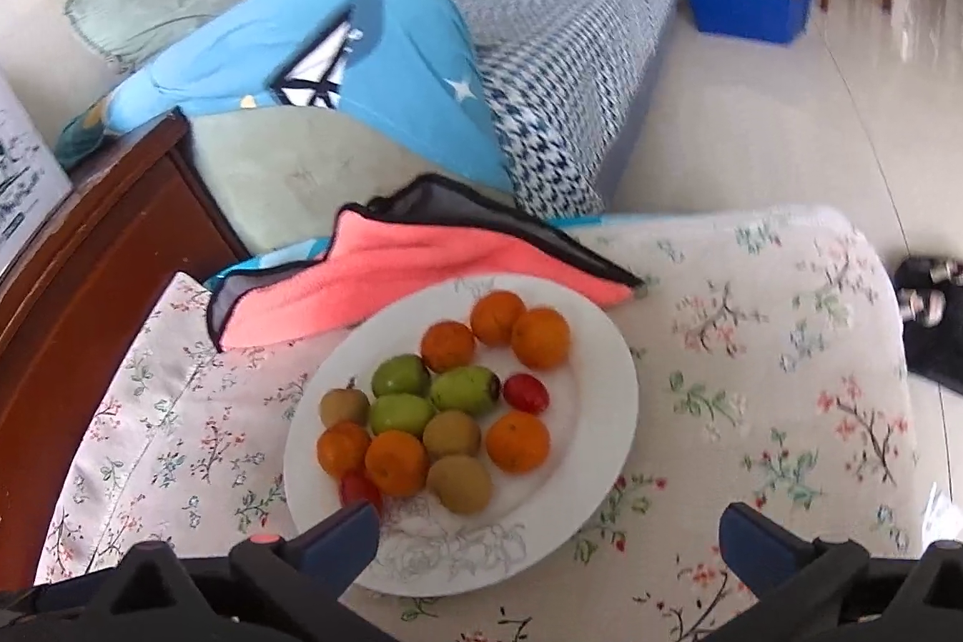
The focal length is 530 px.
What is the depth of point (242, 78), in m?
0.333
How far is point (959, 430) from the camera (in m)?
0.526
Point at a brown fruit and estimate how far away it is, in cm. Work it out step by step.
Location: (457, 480)
Edge pixels: (438, 460), (484, 506)
Apparent size = sqrt((484 - 438)^2 + (506 - 460)^2) = 65 px
True size ≈ 3.0 cm
Distance = focal length * true size / apparent size = 530 * 3.0 / 65 = 24.5 cm
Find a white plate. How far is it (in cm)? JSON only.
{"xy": [430, 554], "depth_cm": 23.5}
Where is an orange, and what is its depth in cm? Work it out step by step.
Location: (517, 441)
Edge pixels: (492, 460), (544, 425)
Apparent size = sqrt((544 - 492)^2 + (460 - 425)^2) = 63 px
True size ≈ 3.0 cm
Distance = focal length * true size / apparent size = 530 * 3.0 / 63 = 25.2 cm
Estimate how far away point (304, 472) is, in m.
0.279
